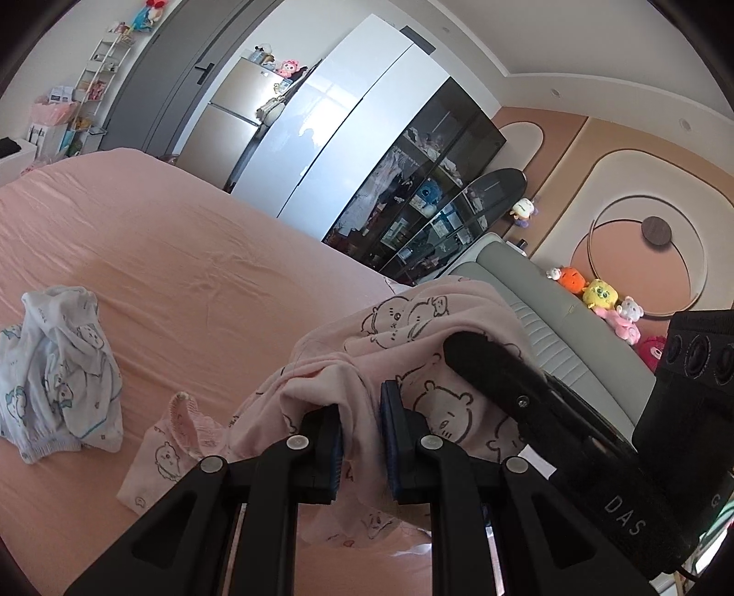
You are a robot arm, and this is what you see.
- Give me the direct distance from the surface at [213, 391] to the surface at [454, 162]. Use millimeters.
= 2255
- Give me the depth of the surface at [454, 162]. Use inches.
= 76.0
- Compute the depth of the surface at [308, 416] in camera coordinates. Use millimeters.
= 94
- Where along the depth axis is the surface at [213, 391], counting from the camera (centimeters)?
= 33.5
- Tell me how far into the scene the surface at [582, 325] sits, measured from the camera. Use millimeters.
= 944
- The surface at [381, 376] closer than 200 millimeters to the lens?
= Yes.
